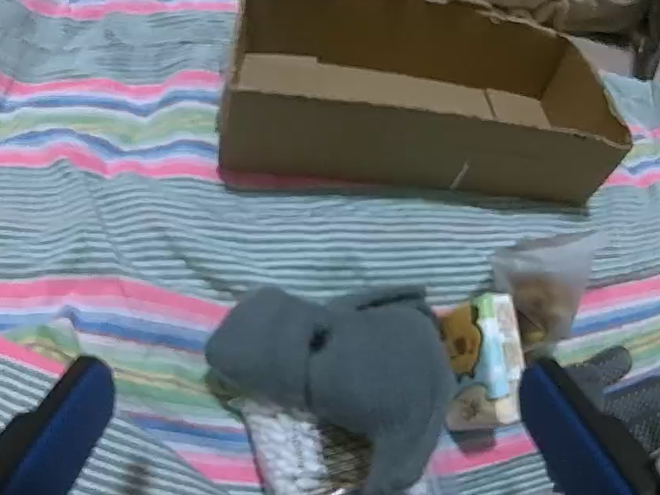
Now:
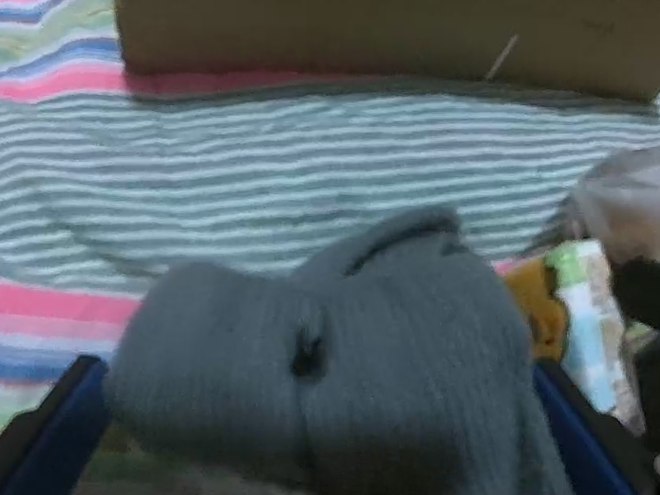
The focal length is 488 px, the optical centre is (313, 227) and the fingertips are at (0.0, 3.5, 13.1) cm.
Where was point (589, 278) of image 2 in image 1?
[498, 315]
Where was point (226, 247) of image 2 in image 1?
[277, 279]
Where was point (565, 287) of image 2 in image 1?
[482, 319]
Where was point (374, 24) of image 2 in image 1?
[376, 155]
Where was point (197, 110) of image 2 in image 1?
[263, 198]
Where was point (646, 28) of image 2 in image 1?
[562, 155]
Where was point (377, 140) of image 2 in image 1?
[372, 226]
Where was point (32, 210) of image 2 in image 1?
[160, 246]
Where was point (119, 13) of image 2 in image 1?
[221, 134]
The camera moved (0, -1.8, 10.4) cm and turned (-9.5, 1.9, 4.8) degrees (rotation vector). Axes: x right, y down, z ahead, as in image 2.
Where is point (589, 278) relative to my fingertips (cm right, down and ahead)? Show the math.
In image 1: (498, 315)
Lens distortion: too large to triangulate
Depth ~ 12.3 cm
Right of the camera ~ 7.9 cm
Down from the camera ~ 1.5 cm
From the fingertips = (right, down, depth) - fingertips = (7.9, 1.5, 12.3) - (0.0, 3.5, 13.1) = (7.9, -2.0, -0.8) cm
If I closed now, would that point be between the fingertips? no
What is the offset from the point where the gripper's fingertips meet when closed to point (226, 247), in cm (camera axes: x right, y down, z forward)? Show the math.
In image 1: (277, 279)
Lens distortion: small
Corrected for the turn = (277, 279) rotated by (9.5, -1.9, -4.8) degrees = (262, 201)
Disparity in y = 201 - 247 = -46 px
Pixels from centre = 201 - 227 = -26 px
Depth = (focal length * move down - pixels from centre * move ahead) / disparity = (488 * (-1.8) - (-26) * 10.4) / (-46) = (-878.4 - (-270.4)) / (-46) = -608 / (-46) = 13.2 cm
Right of the camera = (x - centre x) * depth / focal length = (226 - 313) * 13.2 / 488 = -2.4 cm
Down from the camera = (y - centre y) * depth / focal length = (247 - 227) * 13.2 / 488 = 0.5 cm
From the fingertips = (right, down, depth) - fingertips = (-2.4, 0.5, 13.2) - (0.0, 3.5, 13.1) = (-2.4, -3.0, 0.1) cm
If I closed now, would that point be between the fingertips? no
